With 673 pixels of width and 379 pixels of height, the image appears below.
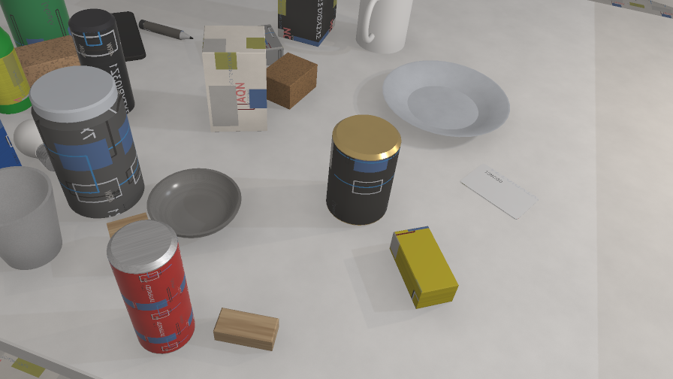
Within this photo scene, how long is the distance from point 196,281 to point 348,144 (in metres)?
0.211

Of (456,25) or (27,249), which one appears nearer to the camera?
(27,249)

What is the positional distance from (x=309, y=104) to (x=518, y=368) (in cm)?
44.9

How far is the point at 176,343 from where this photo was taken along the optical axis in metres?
0.485

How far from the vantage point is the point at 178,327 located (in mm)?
471

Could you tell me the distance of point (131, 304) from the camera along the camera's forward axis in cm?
43.5

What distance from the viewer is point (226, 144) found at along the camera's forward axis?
2.299 feet

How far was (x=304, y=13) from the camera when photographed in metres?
0.853

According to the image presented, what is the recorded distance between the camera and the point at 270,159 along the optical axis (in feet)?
2.255

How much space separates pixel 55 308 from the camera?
517 millimetres

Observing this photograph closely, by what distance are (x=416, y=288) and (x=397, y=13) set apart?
48.3cm

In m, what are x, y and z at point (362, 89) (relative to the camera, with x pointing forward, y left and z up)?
(0.813, -0.039, 0.153)

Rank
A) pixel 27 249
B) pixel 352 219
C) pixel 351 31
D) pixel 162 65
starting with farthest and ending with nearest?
pixel 351 31 > pixel 162 65 > pixel 352 219 > pixel 27 249

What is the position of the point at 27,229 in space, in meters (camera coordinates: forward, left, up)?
(0.499, 0.289, -0.038)

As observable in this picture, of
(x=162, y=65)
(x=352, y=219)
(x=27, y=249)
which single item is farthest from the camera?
(x=162, y=65)

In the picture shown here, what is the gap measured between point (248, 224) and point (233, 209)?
0.024m

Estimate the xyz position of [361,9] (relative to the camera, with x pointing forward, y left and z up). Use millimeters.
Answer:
(861, -41, 290)

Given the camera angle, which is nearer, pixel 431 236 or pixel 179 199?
pixel 431 236

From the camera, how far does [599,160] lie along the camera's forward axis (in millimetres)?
739

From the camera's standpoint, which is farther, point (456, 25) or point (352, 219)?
point (456, 25)

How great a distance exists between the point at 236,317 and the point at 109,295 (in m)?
0.136

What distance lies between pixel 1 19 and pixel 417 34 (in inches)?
27.17

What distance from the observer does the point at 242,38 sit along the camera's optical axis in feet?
2.159
